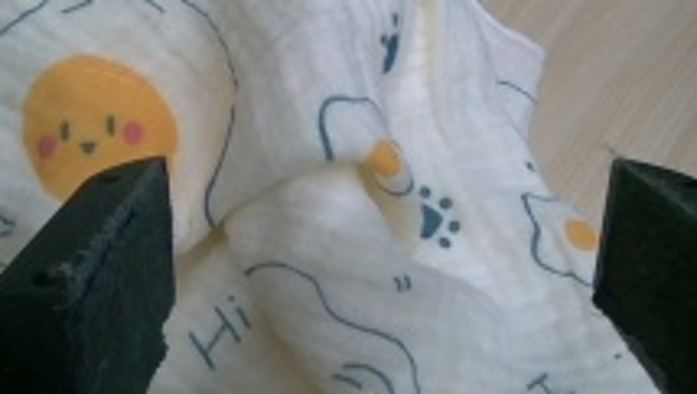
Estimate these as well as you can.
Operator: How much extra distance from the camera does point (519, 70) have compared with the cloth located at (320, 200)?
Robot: The gap is 3.2 inches.
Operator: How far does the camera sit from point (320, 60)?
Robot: Its depth is about 5.3 inches.
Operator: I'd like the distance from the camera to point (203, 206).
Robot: Approximately 6.0 inches.
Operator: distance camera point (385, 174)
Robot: The camera is 5.5 inches from point (385, 174).
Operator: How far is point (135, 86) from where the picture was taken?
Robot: That's 5.8 inches.
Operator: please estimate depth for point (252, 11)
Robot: It's about 5.7 inches away.
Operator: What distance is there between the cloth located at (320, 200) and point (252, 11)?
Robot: They're about 1.7 inches apart.
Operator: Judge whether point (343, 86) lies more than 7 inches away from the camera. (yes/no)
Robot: no
